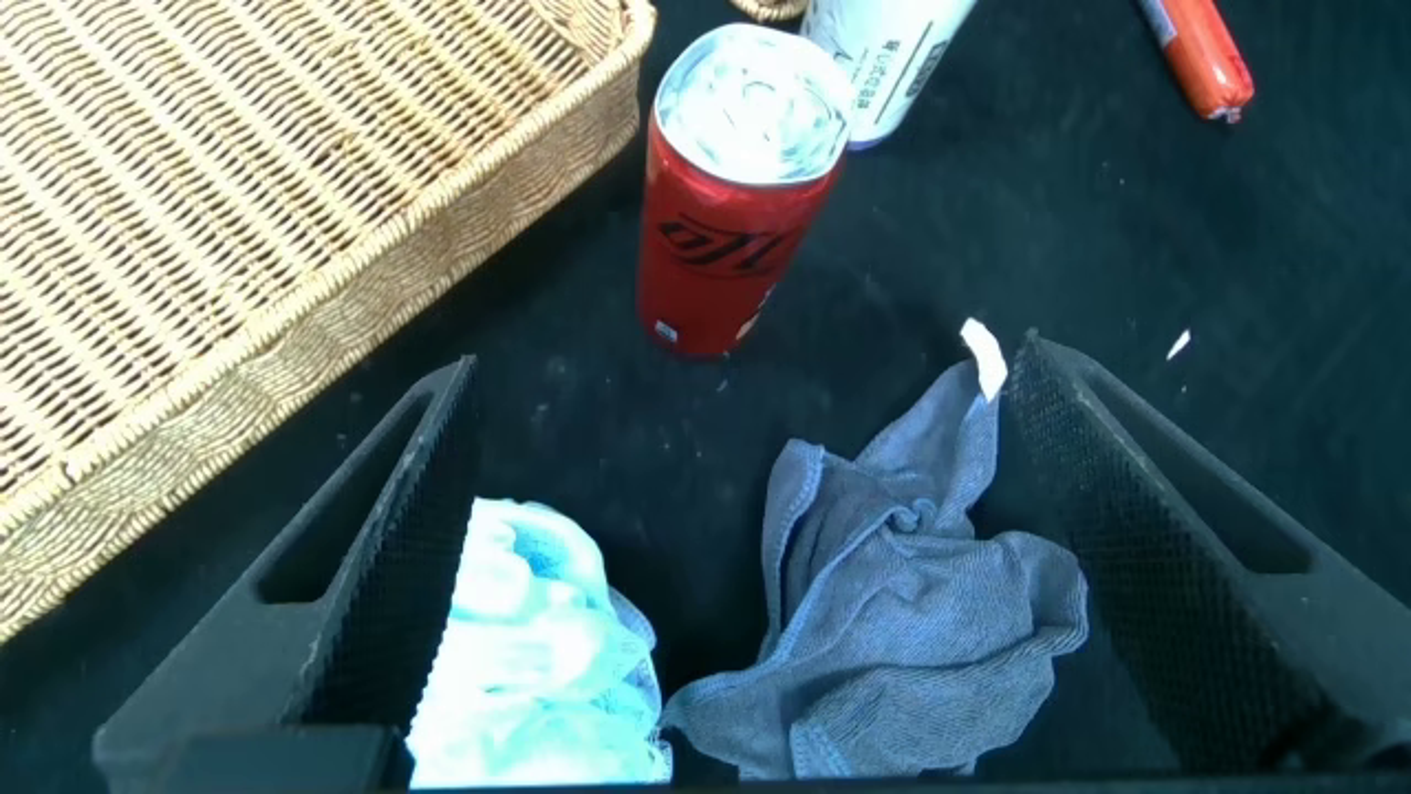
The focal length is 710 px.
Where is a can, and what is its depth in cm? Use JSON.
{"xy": [746, 124], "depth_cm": 19.1}
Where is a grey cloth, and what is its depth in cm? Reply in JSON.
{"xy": [929, 616], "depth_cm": 26.0}
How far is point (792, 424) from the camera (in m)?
0.320
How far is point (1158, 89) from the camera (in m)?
0.398
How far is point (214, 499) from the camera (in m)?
0.284
